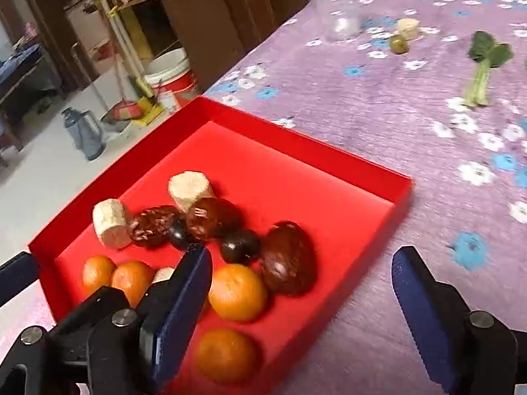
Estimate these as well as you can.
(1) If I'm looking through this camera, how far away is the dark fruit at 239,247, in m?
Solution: 0.211 metres.
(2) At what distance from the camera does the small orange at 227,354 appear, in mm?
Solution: 156 millimetres.
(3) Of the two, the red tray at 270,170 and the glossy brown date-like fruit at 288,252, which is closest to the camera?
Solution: The glossy brown date-like fruit.
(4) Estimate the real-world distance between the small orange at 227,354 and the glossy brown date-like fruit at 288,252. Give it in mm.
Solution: 70 millimetres.
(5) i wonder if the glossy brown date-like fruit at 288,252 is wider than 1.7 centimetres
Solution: Yep.
